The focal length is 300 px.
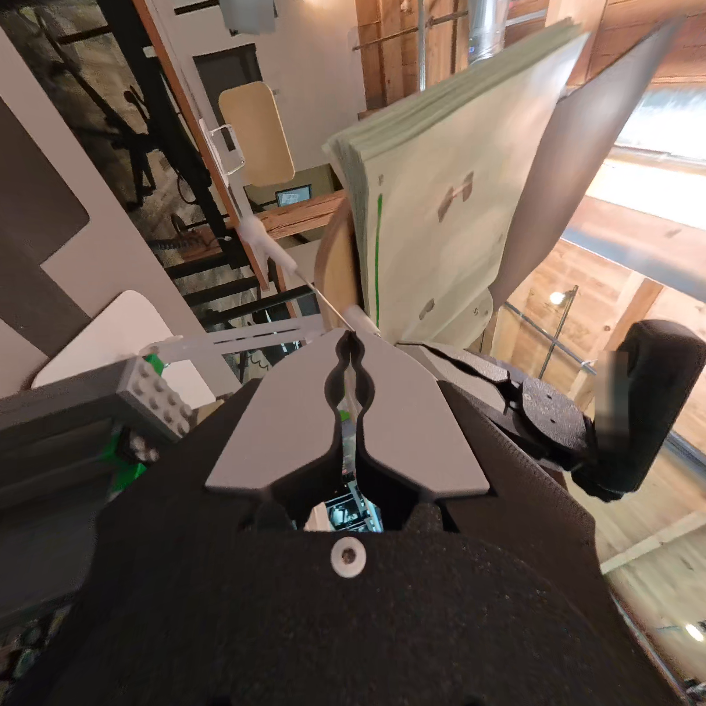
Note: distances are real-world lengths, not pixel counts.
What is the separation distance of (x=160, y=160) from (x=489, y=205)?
3.284m

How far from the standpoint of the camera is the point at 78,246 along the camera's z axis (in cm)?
21.2

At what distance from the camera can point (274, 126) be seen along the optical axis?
1.202m

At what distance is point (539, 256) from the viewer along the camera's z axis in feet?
1.453

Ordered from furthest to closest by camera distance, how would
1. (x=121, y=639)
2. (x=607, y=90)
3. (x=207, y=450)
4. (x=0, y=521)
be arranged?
(x=607, y=90), (x=0, y=521), (x=207, y=450), (x=121, y=639)

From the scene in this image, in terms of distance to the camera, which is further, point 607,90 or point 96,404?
point 607,90

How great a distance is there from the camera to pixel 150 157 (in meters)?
2.331

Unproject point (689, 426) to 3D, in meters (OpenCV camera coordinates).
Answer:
(2.724, 0.594, 2.400)

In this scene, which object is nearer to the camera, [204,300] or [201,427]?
[201,427]

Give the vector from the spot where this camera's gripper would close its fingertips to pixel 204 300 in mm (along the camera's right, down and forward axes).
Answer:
(-898, -307, 1656)

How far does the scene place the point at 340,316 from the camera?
0.167 m

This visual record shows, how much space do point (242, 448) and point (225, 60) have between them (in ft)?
8.106

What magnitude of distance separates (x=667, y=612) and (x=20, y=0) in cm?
634.2

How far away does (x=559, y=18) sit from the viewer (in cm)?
204.4

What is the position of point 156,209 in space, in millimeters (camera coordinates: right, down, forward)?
(-1414, -1033, 2131)

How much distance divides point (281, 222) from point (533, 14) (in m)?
2.467

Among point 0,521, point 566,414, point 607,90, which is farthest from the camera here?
point 607,90

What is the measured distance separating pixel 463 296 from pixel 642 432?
163mm

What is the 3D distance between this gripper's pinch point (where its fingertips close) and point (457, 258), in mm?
132

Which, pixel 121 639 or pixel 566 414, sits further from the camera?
pixel 566 414

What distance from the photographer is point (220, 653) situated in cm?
3.9

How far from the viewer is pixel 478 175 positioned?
0.177 metres

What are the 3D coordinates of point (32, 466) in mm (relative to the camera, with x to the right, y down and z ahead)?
(-102, 36, 94)

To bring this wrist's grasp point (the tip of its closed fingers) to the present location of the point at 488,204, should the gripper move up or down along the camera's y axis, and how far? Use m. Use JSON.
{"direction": "up", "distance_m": 0.096}

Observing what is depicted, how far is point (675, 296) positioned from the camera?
2199 millimetres

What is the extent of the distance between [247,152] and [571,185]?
1.363 meters

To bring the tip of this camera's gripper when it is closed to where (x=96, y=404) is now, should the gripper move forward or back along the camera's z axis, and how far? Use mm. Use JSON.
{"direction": "back", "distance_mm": 56}
